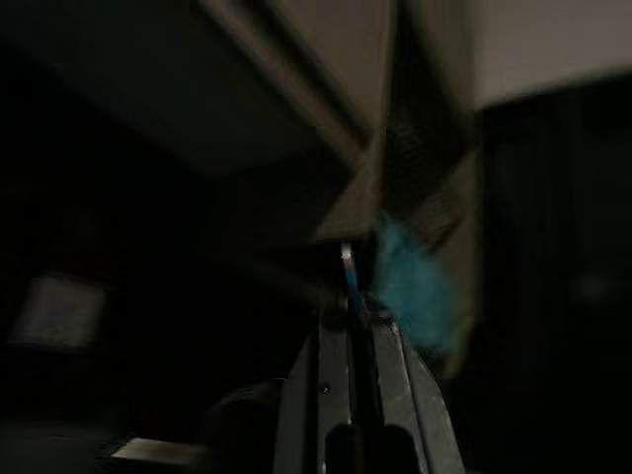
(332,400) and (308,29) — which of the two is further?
(308,29)

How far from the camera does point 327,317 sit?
0.095m

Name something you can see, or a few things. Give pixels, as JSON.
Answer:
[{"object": "thin blue strip", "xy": [348, 268]}]

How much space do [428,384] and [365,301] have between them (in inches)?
1.06

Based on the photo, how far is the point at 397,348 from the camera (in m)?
0.085

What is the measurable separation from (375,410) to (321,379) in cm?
1.2

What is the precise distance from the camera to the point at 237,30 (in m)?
0.310

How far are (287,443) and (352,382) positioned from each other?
1.7 centimetres

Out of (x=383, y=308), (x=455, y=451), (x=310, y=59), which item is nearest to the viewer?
(x=455, y=451)

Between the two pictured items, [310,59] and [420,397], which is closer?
[420,397]

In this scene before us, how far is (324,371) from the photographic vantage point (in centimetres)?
8.0

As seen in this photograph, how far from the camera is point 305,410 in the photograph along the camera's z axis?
73 millimetres

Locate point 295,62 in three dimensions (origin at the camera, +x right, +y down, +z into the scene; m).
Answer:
(-0.021, -0.151, 0.349)

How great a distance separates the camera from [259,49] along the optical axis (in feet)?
1.061

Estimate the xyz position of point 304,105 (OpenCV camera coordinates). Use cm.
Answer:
(-1.4, -11.7, 35.8)

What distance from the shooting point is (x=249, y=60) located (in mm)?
333

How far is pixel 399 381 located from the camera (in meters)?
0.077

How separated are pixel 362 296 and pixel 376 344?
0.016m
